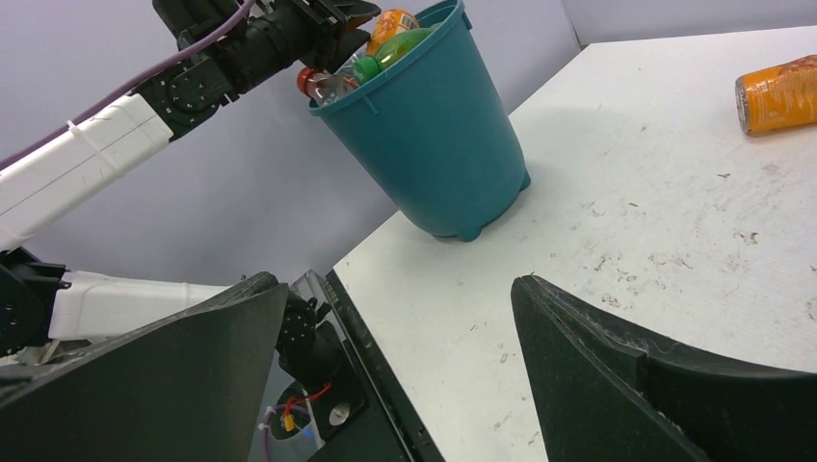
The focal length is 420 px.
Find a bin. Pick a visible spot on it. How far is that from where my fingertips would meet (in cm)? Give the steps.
Where the fingertips would meet: at (397, 281), depth: about 14.9 cm
Bin: at (443, 144), depth: about 51.3 cm
Ahead = object depth - fingertip depth = 51.3 - 14.9 = 36.4 cm
Right of the fingertips: about 5.0 cm
Down from the fingertips: about -12.3 cm
Total distance = sqrt(ahead^2 + right^2 + down^2) = sqrt(36.4^2 + 5.0^2 + (-12.3)^2) = 38.7 cm
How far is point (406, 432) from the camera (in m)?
0.448
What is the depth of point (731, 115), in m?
0.500
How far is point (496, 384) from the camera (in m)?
0.423
